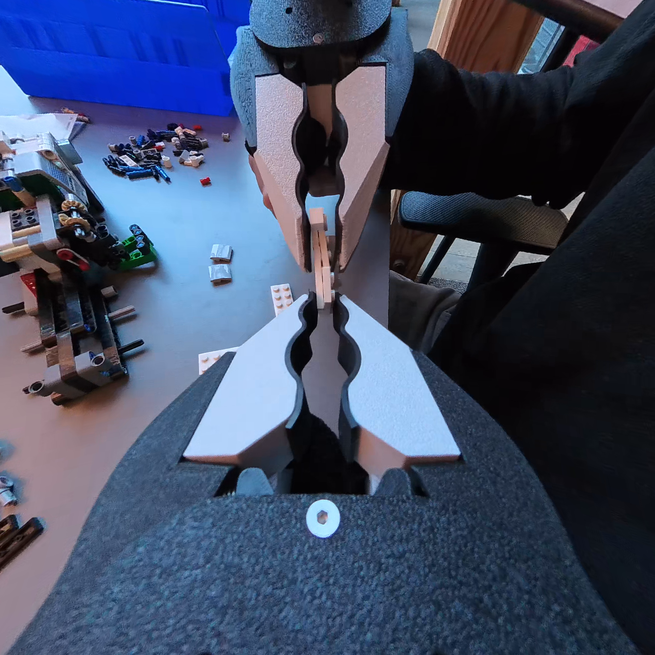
**Question:** From the camera, how far is the point at <57, 305>?
(a) 5.3 cm
(b) 10.1 cm
(c) 19.2 cm
**Answer:** c

**Question:** Can you tell how far the point at <543, 100> is from the camera?
(a) 14.0 cm
(b) 24.3 cm
(c) 42.4 cm
(d) 8.0 cm
**Answer:** b

**Question:** I want to know how far the blue bin at <117, 53> is from the camera.
(a) 17.9 cm
(b) 31.7 cm
(c) 56.2 cm
(d) 10.1 cm
**Answer:** b

**Question:** What is the distance between the camera and the point at <272, 306>?
(a) 42.9 cm
(b) 22.4 cm
**Answer:** b

**Question:** Distance of the point at <89, 380> from the lens?
(a) 57.8 cm
(b) 38.4 cm
(c) 25.5 cm
(d) 16.9 cm
**Answer:** d

**Question:** Distance, the blue bin at <117, 53> to the point at <89, 380>?
(a) 69.2 cm
(b) 39.2 cm
**Answer:** b

**Question:** Depth of the point at <51, 58> from the viewer?
(a) 32.4 cm
(b) 68.5 cm
**Answer:** a

